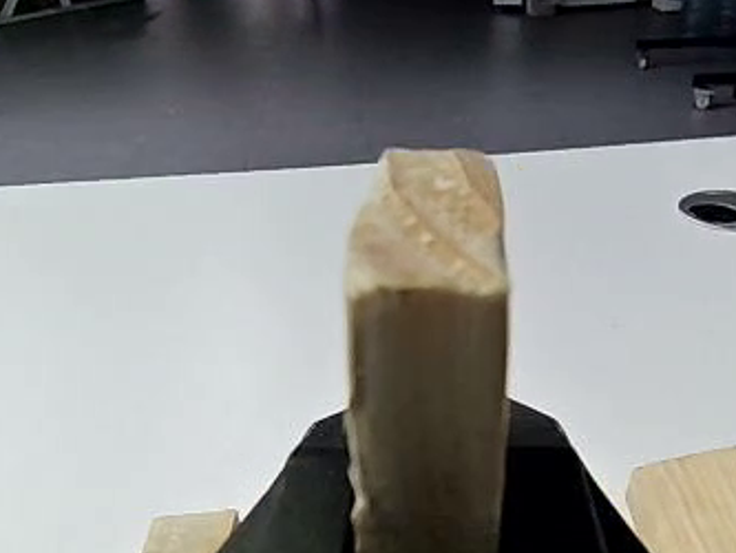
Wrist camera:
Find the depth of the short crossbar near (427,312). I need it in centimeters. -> 5.2cm.
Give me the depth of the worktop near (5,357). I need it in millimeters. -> 282mm.
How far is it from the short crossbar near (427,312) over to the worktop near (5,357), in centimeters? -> 27.4cm.
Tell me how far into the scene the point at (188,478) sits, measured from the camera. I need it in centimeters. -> 21.1cm.
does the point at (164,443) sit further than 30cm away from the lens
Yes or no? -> No.
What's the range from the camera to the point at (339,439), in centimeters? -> 7.7cm.
